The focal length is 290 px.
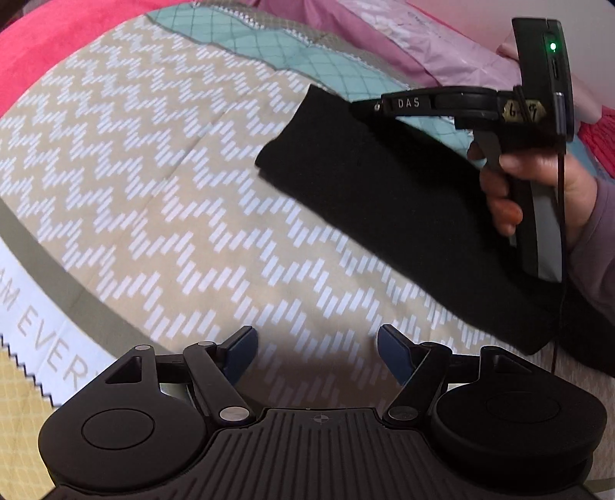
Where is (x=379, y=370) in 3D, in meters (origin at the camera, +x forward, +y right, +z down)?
(0.177, 0.041, 0.075)

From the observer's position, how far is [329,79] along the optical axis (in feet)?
0.894

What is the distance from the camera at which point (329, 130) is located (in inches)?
9.56

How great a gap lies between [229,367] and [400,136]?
9.91 inches

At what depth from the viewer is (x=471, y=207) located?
254 millimetres

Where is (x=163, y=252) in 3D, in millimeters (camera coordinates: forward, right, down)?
(169, -103, -4)

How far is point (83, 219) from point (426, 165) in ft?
1.000

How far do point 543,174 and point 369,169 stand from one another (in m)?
0.148

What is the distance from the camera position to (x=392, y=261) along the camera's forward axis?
8.40 inches

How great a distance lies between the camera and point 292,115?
0.796 feet

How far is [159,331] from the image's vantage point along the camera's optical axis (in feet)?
0.493

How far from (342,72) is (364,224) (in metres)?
0.204

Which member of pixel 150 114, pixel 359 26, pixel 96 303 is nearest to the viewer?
pixel 96 303

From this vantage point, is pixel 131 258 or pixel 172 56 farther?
pixel 172 56

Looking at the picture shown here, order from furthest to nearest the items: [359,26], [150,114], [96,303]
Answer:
[359,26], [150,114], [96,303]

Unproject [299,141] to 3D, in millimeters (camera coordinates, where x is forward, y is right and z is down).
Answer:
(231, -16, -101)

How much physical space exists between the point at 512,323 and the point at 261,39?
427mm

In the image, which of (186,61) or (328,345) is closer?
(328,345)

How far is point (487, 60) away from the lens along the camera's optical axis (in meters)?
0.636

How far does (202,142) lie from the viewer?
21.0 centimetres

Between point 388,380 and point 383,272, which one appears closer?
point 388,380

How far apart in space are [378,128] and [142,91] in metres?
0.241

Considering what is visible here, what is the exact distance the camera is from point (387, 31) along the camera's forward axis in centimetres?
56.3
